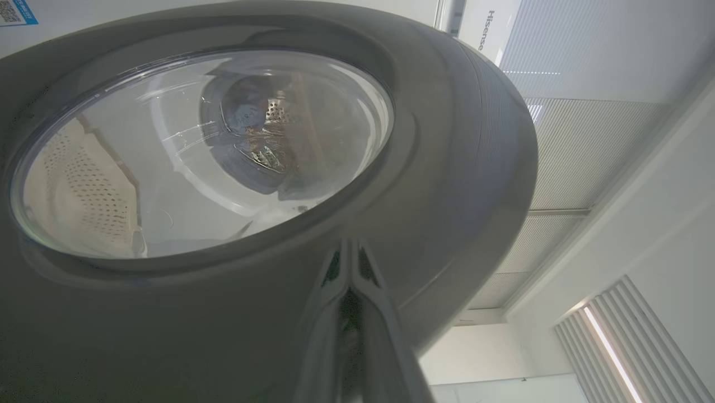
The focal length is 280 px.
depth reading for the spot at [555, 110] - 1.32 m
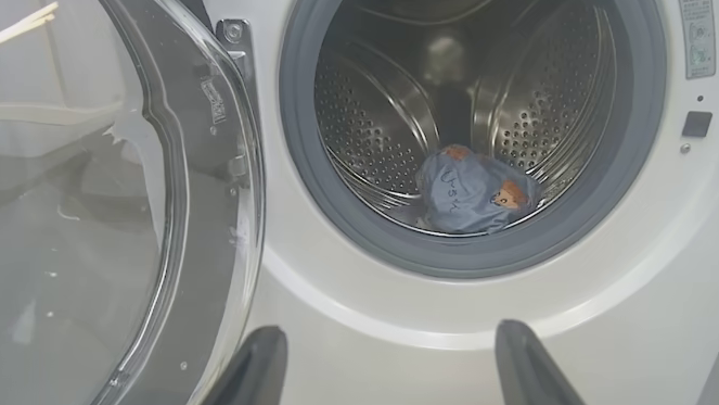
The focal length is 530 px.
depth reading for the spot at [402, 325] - 0.53 m
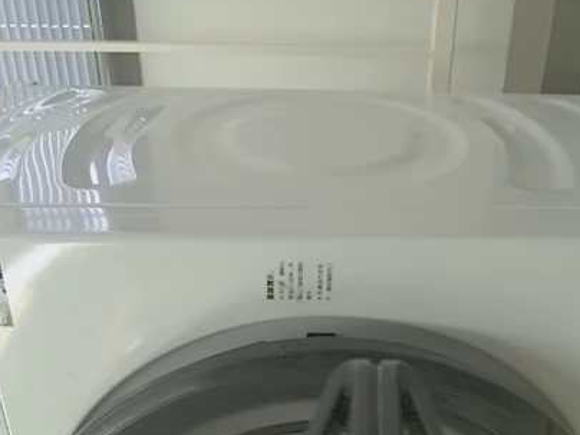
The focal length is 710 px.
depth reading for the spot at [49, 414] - 0.52 m
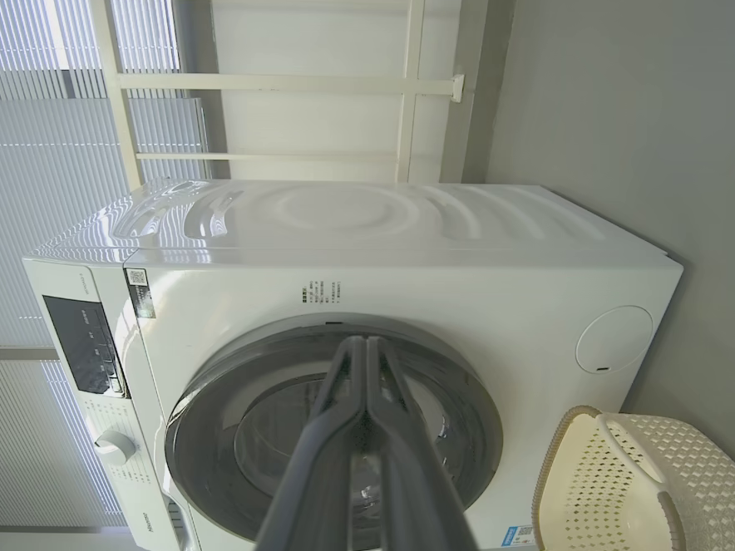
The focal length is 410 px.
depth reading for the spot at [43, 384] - 1.48 m
